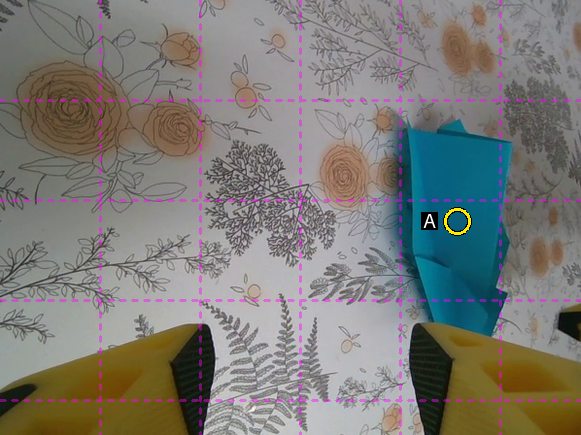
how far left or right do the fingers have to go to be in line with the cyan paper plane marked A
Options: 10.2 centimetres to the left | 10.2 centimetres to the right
10.2 centimetres to the right
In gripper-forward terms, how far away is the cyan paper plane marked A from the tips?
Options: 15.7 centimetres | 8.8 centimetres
15.7 centimetres
